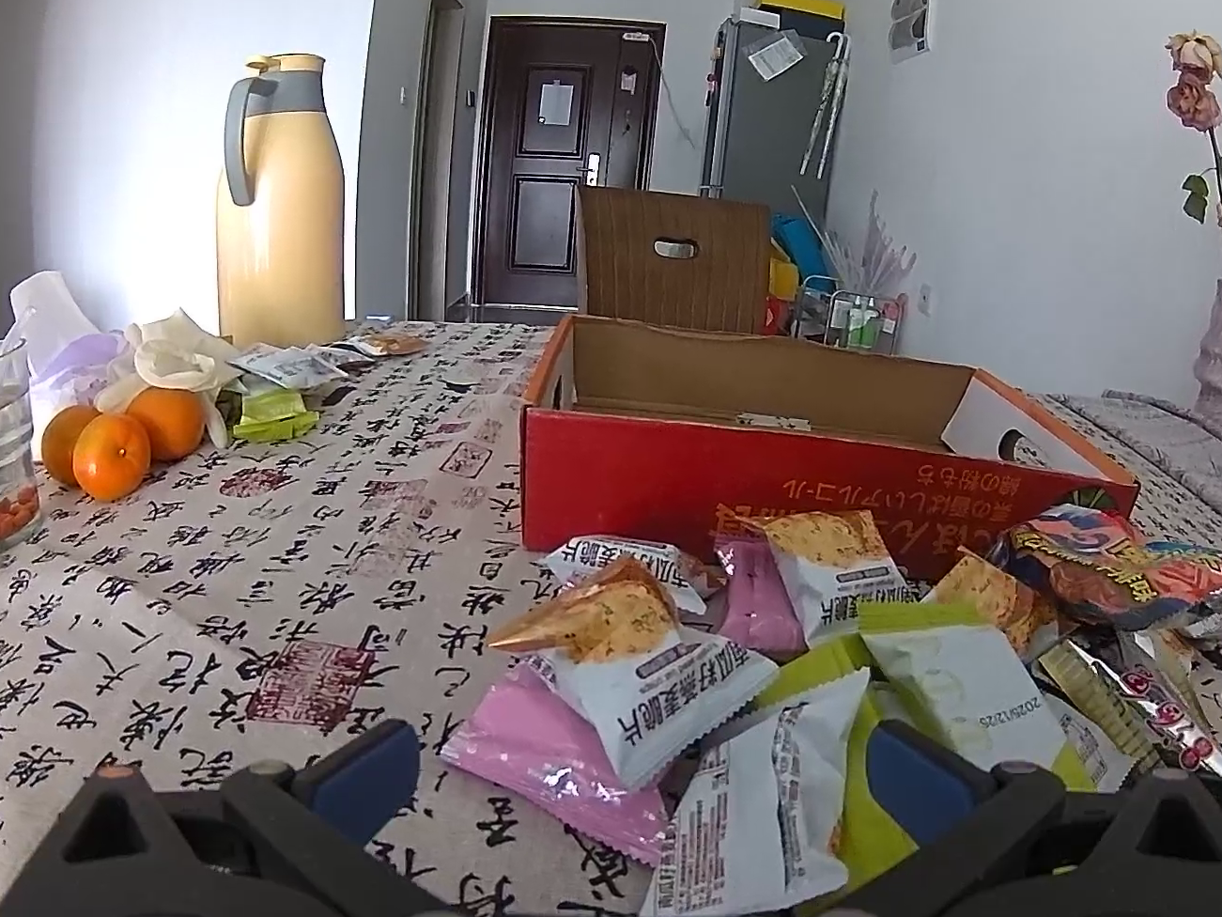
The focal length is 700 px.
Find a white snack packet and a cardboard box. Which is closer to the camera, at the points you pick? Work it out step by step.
White snack packet: pixel (652, 684), depth ≈ 18.7 cm
Cardboard box: pixel (657, 434), depth ≈ 29.9 cm
Compare the depths: 18.7 < 29.9
Answer: white snack packet
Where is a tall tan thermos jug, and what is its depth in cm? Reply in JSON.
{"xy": [282, 176], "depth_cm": 53.4}
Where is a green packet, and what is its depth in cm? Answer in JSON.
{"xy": [955, 672], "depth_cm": 21.3}
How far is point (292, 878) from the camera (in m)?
0.067
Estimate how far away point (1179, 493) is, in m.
0.549
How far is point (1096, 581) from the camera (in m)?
0.225
